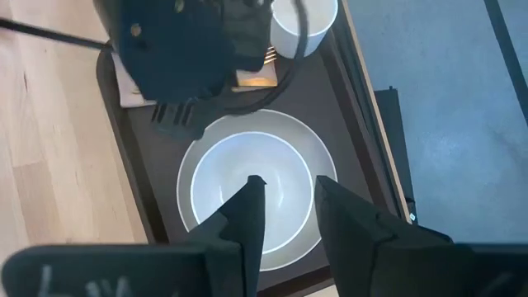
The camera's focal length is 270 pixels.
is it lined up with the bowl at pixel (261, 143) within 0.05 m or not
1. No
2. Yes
1
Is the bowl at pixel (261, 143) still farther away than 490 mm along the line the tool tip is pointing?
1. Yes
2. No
2
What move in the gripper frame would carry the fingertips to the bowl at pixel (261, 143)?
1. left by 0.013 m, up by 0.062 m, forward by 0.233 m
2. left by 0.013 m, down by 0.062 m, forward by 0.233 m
2
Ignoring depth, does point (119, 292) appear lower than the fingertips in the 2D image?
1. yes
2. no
1
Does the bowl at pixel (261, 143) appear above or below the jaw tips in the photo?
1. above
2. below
1
